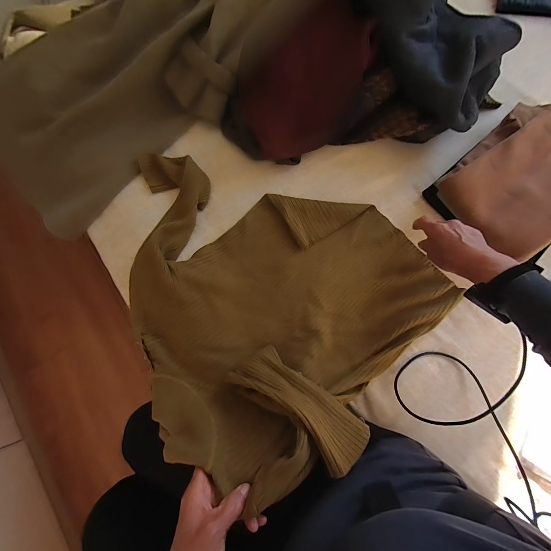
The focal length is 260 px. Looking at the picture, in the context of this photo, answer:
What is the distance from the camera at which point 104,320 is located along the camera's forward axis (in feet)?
3.483

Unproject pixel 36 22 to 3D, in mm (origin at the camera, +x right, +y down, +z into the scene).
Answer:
(-528, -558, 585)

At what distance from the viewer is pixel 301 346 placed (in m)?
0.478

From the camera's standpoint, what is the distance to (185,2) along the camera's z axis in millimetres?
547

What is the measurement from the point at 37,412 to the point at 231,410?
0.901 meters

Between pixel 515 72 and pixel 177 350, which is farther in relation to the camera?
pixel 515 72

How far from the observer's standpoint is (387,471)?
12.68 inches

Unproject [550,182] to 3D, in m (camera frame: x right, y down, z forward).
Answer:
(0.511, -0.173, 0.493)

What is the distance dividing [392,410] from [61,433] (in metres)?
1.083

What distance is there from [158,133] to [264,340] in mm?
504

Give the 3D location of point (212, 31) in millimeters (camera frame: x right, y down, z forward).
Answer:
(-118, -456, 494)

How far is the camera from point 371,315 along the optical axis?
0.495 metres

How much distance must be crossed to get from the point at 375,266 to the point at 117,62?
2.277 ft

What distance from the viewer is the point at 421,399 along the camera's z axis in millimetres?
471

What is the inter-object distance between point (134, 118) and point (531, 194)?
79.3 centimetres

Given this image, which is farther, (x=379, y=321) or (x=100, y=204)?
(x=100, y=204)

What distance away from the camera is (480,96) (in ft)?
1.735

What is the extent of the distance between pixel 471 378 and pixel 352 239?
32.6cm

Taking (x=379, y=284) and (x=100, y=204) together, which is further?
(x=100, y=204)

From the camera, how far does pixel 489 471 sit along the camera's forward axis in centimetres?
43.4

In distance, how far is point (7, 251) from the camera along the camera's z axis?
104.7 cm
